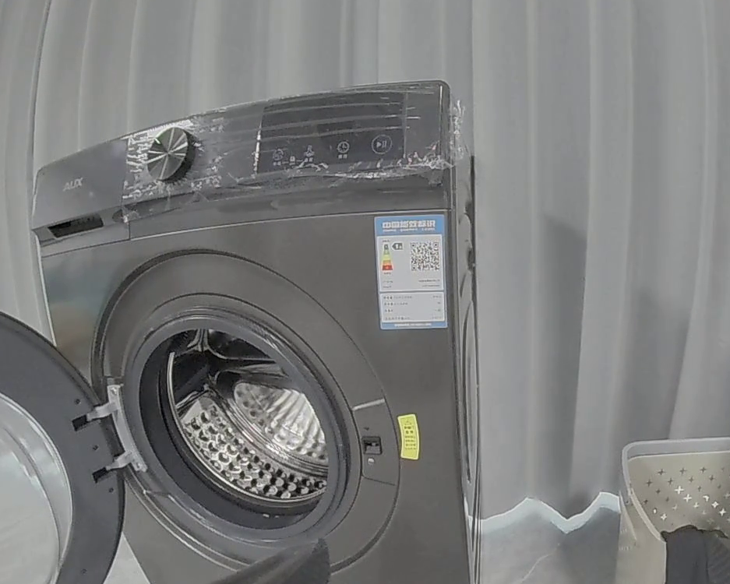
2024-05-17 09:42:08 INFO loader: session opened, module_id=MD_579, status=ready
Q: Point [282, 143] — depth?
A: Around 42.7 centimeters.
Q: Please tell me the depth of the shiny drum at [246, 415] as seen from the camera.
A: Looks like 85.0 centimeters.
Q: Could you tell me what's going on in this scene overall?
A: A dark grey front-loading washing machine stands with its round door open in front of pale grey curtains. Clear plastic film still covers parts of its control panel. A light-coloured basket with some dark fabric in it sits off to the right.
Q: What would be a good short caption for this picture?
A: Open front-loading washing machine
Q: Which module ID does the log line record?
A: MD_579
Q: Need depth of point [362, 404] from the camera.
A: Close to 45.9 centimeters.
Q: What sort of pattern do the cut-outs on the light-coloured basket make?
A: The basket has a scattered pattern of small star- or cross-shaped holes.
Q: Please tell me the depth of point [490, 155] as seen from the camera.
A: That's 76.1 centimeters.
